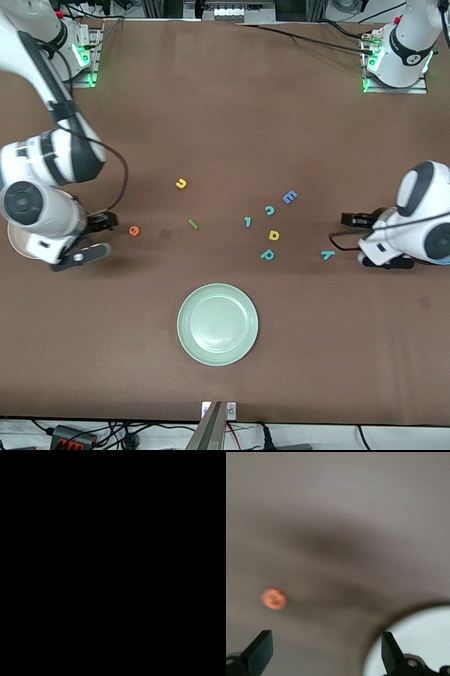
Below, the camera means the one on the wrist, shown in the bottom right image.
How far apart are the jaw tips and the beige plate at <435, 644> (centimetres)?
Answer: 15.9 centimetres
